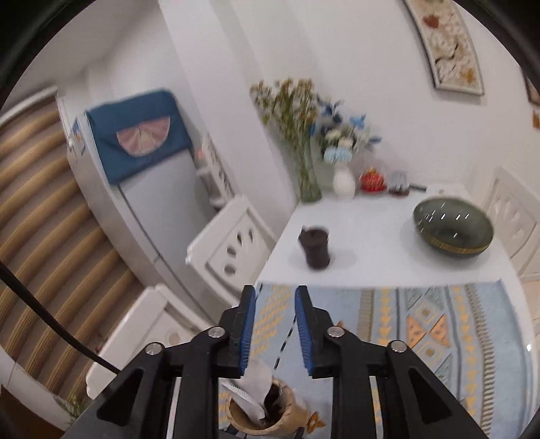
- How far off is the surface at (124, 238) from the surface at (343, 276)? Roughly is fine.
- 103 centimetres.
- i need the depth for the surface at (191, 361)
Roughly is fine.
- 6 centimetres.
- Find the distance between the surface at (384, 176) and the camera. Roughly is fine.
- 76 centimetres.
- What's the distance from my viewpoint to the surface at (343, 276)? Roughly is fine.
- 51 centimetres.
- Tell me by how much the surface at (124, 238) is farther from the camera than the surface at (171, 372). Roughly is fine.
- 83 centimetres.
- the depth at the surface at (396, 107)? Roughly is fine.
- 59 centimetres.
- What's the as-the-crow-flies distance from the surface at (171, 372) to the surface at (396, 107)? Roughly is fine.
- 94 centimetres.
- Estimate how far the surface at (384, 176) lies from the surface at (191, 361) in the physical scene. Roughly is fine.
- 92 centimetres.
